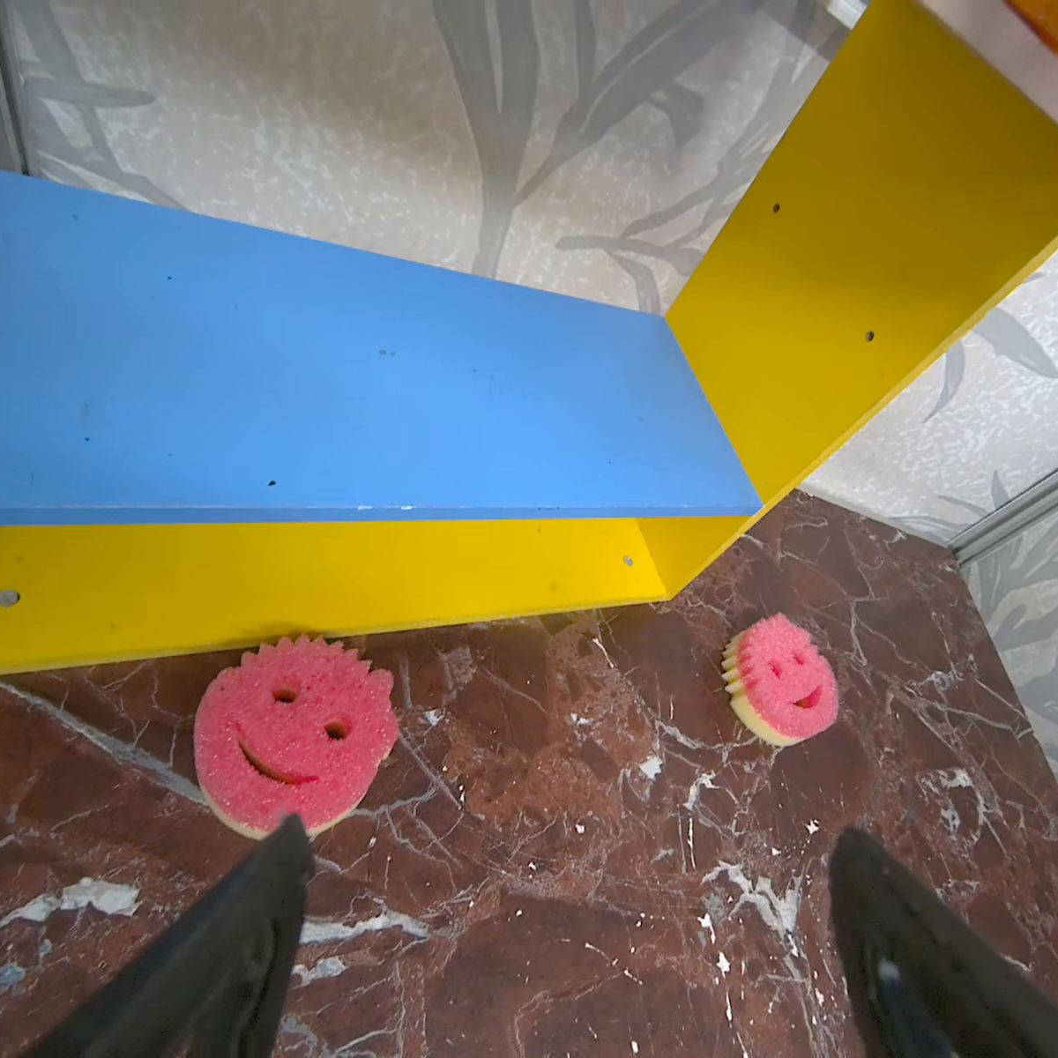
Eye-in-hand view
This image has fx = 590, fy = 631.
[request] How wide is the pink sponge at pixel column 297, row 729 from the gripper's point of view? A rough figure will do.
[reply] Best guess: 10 cm.
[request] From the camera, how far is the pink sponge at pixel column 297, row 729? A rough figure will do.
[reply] Approximately 33 cm.
